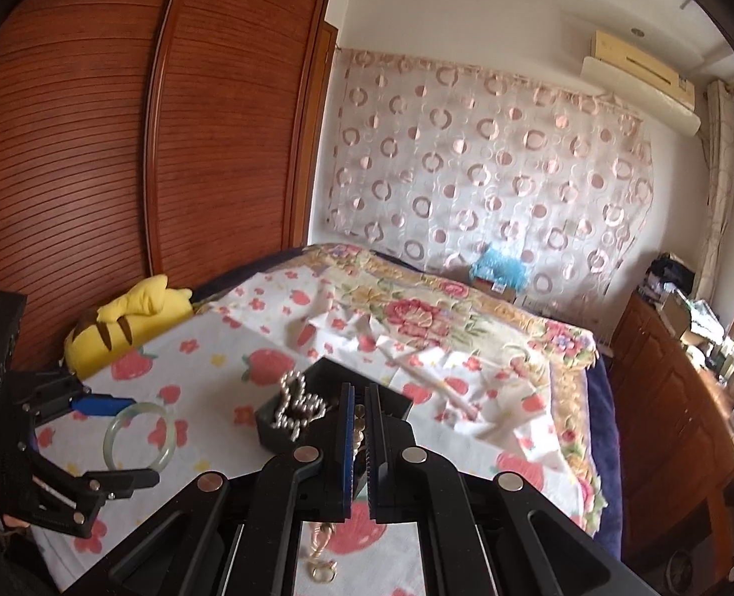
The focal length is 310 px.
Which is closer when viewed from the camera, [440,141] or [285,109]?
[285,109]

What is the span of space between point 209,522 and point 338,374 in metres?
0.33

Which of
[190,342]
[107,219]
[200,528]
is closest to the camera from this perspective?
[200,528]

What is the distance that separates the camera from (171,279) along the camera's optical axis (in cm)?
91.0

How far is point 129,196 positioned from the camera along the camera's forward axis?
0.68 metres

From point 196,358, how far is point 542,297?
2.04 meters

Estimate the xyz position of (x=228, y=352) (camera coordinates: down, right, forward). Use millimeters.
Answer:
(83, -214, 438)

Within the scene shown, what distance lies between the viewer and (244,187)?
1.09 metres

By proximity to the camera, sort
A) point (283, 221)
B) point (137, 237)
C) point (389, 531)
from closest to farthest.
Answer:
point (389, 531) < point (137, 237) < point (283, 221)

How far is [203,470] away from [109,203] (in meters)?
0.82

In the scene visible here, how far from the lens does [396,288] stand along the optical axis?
53.31 inches

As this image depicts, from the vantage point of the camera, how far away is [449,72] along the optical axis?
1.60m

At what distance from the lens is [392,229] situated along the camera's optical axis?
2.21 meters

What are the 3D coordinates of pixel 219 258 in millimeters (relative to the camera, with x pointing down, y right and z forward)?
(-163, -574, 1098)

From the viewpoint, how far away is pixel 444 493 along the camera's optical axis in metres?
0.06

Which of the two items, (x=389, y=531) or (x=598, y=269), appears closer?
(x=389, y=531)

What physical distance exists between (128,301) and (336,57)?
2271mm

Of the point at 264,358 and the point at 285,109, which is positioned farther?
the point at 285,109

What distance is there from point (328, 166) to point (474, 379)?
1953 mm

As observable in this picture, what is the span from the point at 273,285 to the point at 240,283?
119 mm

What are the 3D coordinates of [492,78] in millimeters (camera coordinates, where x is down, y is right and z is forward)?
(-1431, 812, 1495)

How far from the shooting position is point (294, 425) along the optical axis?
1.046ft

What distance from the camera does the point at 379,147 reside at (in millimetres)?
2011
